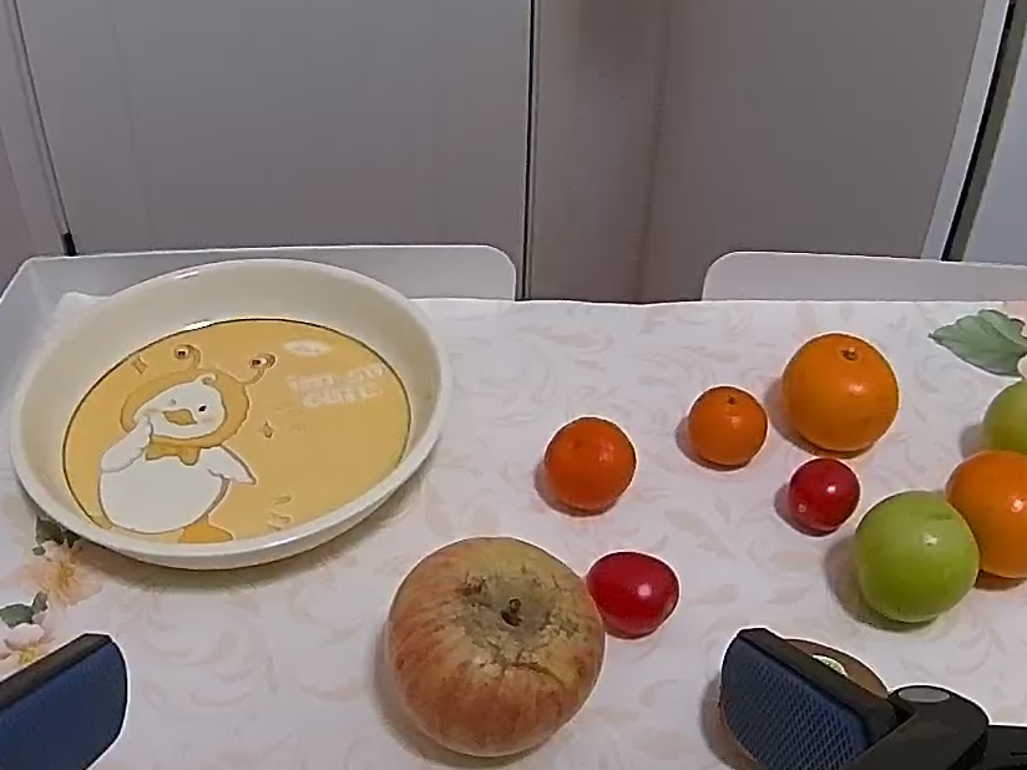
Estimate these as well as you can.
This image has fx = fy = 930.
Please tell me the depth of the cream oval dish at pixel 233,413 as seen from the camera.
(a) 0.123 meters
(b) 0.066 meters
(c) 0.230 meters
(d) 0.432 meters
d
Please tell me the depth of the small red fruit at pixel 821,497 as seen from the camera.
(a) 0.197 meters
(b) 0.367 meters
b
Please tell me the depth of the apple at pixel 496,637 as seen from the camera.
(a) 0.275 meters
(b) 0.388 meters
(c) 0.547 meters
a
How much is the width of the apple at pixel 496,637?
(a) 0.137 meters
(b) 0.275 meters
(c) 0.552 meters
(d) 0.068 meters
d
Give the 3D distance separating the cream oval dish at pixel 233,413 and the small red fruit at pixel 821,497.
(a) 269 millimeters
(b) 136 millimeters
a
